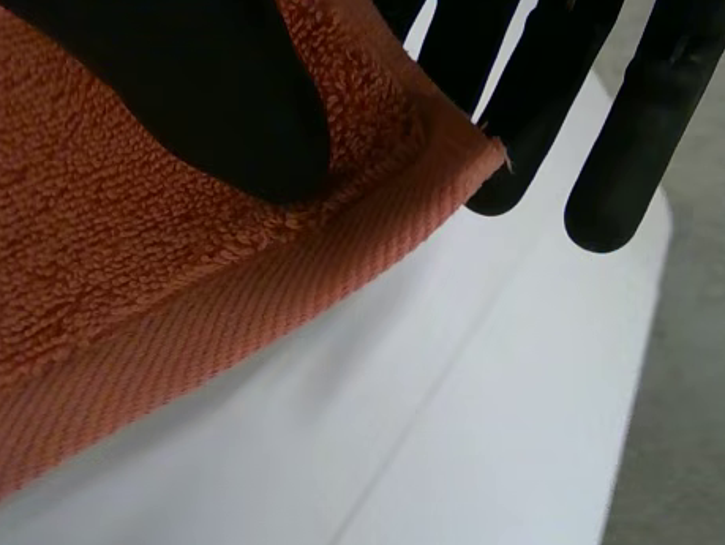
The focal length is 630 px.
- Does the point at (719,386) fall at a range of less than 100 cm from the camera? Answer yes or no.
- Yes.
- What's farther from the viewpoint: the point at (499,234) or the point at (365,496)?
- The point at (499,234).
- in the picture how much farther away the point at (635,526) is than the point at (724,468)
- 12 cm.
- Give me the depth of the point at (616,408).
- 37 cm.
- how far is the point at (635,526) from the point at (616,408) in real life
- 63 cm.
